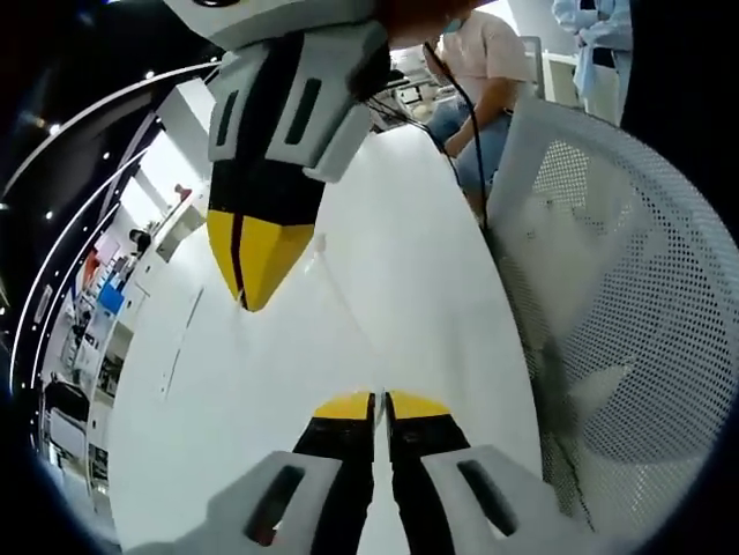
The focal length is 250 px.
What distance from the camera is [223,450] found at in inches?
7.91

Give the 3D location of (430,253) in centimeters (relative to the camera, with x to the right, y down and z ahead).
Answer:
(6.5, -2.4, 28.2)

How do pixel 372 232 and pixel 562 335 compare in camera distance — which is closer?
pixel 562 335

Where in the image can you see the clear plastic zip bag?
(346,296)

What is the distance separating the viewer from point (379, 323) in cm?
24.9

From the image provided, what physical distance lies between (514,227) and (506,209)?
0.079 feet

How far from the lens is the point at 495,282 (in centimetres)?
22.5

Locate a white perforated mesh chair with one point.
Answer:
(624,289)

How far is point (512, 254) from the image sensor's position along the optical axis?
23.2cm

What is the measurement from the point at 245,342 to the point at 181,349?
0.226m

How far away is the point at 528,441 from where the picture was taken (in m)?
0.125

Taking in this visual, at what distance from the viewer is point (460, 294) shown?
0.234 m

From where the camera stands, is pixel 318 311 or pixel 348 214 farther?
pixel 348 214

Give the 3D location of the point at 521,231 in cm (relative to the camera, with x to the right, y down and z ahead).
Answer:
(15.0, -4.3, 21.5)

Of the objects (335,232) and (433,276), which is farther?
(335,232)

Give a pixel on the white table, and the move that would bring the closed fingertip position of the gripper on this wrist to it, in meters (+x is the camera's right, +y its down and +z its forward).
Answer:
(231,439), offset (-0.178, 0.157, 0.085)

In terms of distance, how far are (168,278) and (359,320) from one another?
0.915 metres

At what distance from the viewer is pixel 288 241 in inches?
3.71

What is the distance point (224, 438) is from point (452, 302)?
1.075ft

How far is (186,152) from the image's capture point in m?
2.610
